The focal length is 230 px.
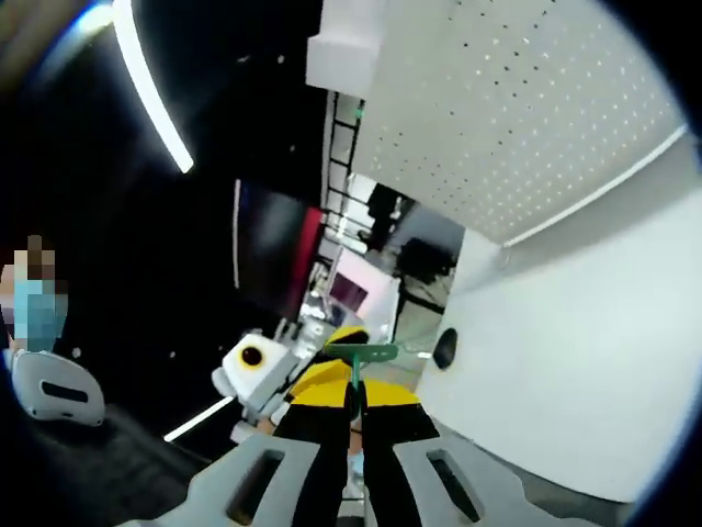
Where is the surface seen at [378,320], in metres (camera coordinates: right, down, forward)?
(0.086, 0.174, 0.831)

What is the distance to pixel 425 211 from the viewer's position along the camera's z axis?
2.303 metres

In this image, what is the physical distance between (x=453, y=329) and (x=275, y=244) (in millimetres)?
622

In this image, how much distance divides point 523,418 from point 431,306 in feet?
2.582

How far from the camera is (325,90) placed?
9.467ft

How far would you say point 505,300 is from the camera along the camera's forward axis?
37.5cm

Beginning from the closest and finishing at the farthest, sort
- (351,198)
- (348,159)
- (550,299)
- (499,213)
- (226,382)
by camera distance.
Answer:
(226,382) < (550,299) < (499,213) < (348,159) < (351,198)

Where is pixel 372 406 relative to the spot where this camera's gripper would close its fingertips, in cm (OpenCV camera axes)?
(-0.5, -0.4, -4.9)

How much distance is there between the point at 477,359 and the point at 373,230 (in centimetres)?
294.7

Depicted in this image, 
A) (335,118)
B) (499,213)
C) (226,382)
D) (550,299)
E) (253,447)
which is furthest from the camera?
(335,118)

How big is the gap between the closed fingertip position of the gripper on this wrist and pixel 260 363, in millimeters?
138

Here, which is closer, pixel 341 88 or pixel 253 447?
pixel 253 447

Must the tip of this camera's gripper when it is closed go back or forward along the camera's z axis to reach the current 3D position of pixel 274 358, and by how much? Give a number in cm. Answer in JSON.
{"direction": "forward", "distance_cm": 9.1}

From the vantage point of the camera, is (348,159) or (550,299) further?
(348,159)

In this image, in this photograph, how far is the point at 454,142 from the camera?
10.83 inches

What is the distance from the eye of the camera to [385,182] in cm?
43.0

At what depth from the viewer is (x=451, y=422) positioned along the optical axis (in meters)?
0.345

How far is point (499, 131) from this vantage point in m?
0.219

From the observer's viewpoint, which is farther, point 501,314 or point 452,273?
point 452,273

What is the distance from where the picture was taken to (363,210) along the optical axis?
5840mm

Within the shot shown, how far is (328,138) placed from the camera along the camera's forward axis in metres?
3.915

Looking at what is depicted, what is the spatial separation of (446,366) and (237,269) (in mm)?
874

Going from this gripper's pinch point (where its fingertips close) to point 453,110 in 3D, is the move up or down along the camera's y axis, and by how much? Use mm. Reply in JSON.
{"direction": "up", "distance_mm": 264}

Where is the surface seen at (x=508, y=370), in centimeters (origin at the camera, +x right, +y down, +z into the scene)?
(24.1, 15.5, 28.5)

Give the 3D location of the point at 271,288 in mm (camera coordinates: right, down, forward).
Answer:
(-349, 67, 924)

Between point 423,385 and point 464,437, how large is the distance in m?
0.233

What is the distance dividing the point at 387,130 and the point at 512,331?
1.260 feet
